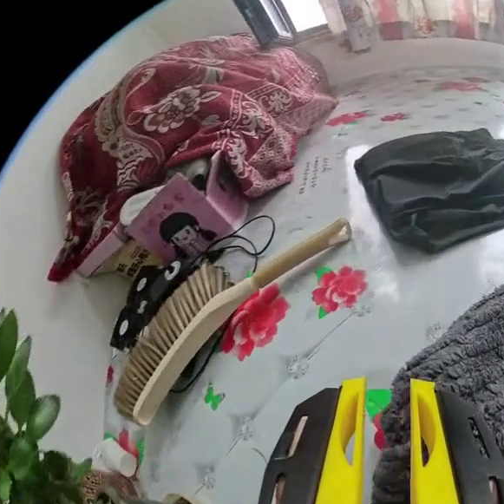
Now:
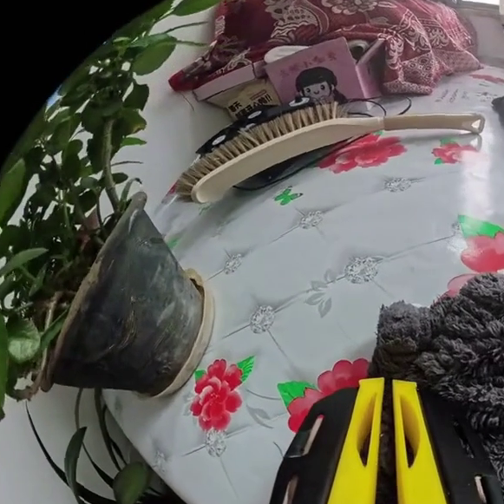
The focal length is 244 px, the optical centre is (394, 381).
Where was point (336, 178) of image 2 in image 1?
[243, 367]
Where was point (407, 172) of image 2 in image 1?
[299, 342]
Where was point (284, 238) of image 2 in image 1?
[235, 452]
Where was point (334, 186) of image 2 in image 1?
[246, 380]
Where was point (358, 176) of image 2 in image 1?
[261, 361]
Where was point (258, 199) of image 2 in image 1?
[190, 400]
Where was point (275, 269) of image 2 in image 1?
[245, 484]
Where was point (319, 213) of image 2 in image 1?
[249, 420]
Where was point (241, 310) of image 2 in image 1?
out of view
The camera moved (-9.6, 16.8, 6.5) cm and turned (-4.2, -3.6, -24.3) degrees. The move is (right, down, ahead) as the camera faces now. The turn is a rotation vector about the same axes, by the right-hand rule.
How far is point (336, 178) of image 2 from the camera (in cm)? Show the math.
In image 1: (243, 367)
Lens distortion: too large to triangulate
Estimated depth ≈ 28.9 cm
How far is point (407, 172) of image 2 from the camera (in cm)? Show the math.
In image 1: (299, 342)
Lens distortion: too large to triangulate
Estimated depth ≈ 27.2 cm
